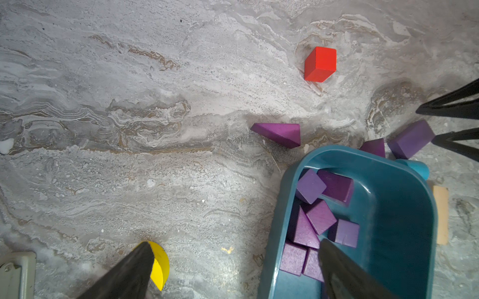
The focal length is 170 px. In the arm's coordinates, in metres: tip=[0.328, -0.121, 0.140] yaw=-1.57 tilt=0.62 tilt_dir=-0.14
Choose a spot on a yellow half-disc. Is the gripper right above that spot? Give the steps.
Yellow half-disc: pixel (160, 264)
Going straight down, the gripper lands at: (225, 208)
Offset right in the image ≈ -0.072 m
Offset up in the image ≈ -0.052 m
Image right, in the arm's axes = (cos(yaw), sin(yaw)) = (cos(-1.57), sin(-1.57)) = (0.001, -1.000)
Image up, in the arm's axes = (-sin(yaw), cos(yaw)) = (1.000, 0.001)
Move = offset right · image right + offset up · image up = -0.072 · (0.001, -1.000) + (-0.052) · (1.000, 0.001) = (-0.052, 0.072) m
Target = tip + move = (0.328, -0.121) + (-0.052, 0.072) = (0.276, -0.049) m
Length of the move = √((-0.052)² + 0.072²) = 0.089 m
Lined up (within 0.02 m)? 0.089 ≥ 0.02, so no
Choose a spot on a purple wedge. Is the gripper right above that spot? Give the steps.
Purple wedge: pixel (279, 133)
Going straight down, the gripper lands at: (225, 208)
Offset right in the image ≈ 0.062 m
Offset up in the image ≈ 0.086 m
Image right, in the arm's axes = (cos(yaw), sin(yaw)) = (cos(-1.57), sin(-1.57)) = (0.001, -1.000)
Image up, in the arm's axes = (-sin(yaw), cos(yaw)) = (1.000, 0.001)
Move = offset right · image right + offset up · image up = 0.062 · (0.001, -1.000) + 0.086 · (1.000, 0.001) = (0.086, -0.062) m
Target = tip + move = (0.328, -0.121) + (0.086, -0.062) = (0.414, -0.183) m
Length of the move = √(0.086² + (-0.062)²) = 0.106 m
Lined up (within 0.02 m)? 0.106 ≥ 0.02, so no
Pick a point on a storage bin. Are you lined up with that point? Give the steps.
Storage bin: pixel (402, 220)
Going straight down, the gripper lands at: (225, 208)
Offset right in the image ≈ 0.208 m
Offset up in the image ≈ -0.010 m
Image right, in the arm's axes = (cos(yaw), sin(yaw)) = (cos(-1.57), sin(-1.57)) = (0.001, -1.000)
Image up, in the arm's axes = (-sin(yaw), cos(yaw)) = (1.000, 0.001)
Move = offset right · image right + offset up · image up = 0.208 · (0.001, -1.000) + (-0.010) · (1.000, 0.001) = (-0.010, -0.208) m
Target = tip + move = (0.328, -0.121) + (-0.010, -0.208) = (0.318, -0.329) m
Length of the move = √((-0.010)² + (-0.208)²) = 0.208 m
Lined up (within 0.02 m)? 0.208 ≥ 0.02, so no
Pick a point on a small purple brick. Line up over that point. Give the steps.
Small purple brick: pixel (373, 147)
Going straight down, the gripper lands at: (225, 208)
Offset right in the image ≈ 0.194 m
Offset up in the image ≈ 0.074 m
Image right, in the arm's axes = (cos(yaw), sin(yaw)) = (cos(-1.57), sin(-1.57)) = (0.001, -1.000)
Image up, in the arm's axes = (-sin(yaw), cos(yaw)) = (1.000, 0.001)
Move = offset right · image right + offset up · image up = 0.194 · (0.001, -1.000) + 0.074 · (1.000, 0.001) = (0.074, -0.194) m
Target = tip + move = (0.328, -0.121) + (0.074, -0.194) = (0.402, -0.315) m
Length of the move = √(0.074² + (-0.194)²) = 0.208 m
Lined up before moving (within 0.02 m)? 0.208 ≥ 0.02, so no
